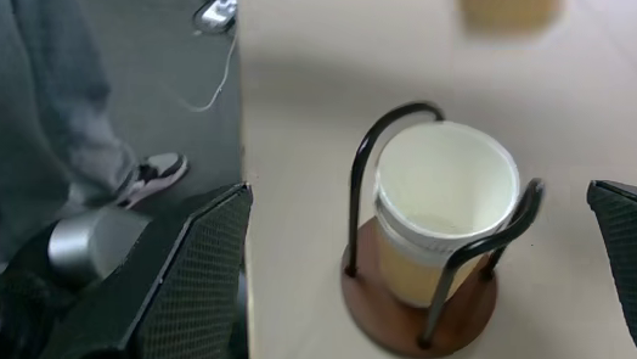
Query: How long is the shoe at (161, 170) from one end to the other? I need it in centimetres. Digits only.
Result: 17.3
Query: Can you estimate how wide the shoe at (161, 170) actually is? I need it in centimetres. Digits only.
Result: 8.6
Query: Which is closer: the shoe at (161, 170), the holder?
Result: holder
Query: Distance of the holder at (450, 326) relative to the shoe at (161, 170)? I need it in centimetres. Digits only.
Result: 113.3
